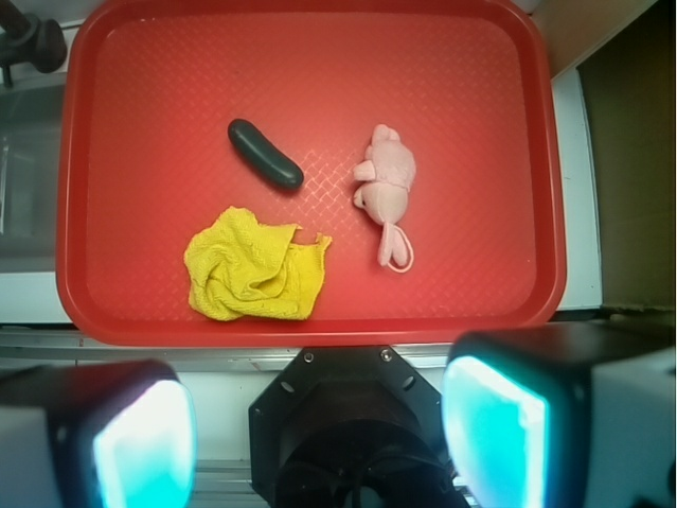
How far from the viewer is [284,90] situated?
285 millimetres

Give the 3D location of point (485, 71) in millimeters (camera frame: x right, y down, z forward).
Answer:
(128, -158, 300)

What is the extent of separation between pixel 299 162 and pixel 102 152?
0.163m

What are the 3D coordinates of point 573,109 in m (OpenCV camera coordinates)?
(0.210, -0.129, 0.305)

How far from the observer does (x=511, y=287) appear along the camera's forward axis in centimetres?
28.9

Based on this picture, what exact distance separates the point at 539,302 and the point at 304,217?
201 mm

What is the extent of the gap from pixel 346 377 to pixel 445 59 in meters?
0.274

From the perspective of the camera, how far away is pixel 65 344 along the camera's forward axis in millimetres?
266

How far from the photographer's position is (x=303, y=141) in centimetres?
28.3

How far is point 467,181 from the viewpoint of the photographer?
11.47 inches

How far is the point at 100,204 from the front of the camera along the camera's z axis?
0.879 feet

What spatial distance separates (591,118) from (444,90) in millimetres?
137

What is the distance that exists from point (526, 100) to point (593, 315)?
0.640 ft

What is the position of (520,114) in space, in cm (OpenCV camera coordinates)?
(15.7, -12.0, 30.0)

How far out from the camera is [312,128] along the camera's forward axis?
0.934 ft

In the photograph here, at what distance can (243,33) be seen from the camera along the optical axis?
28.5 cm

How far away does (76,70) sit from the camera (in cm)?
26.6

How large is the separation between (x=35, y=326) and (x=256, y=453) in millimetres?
218
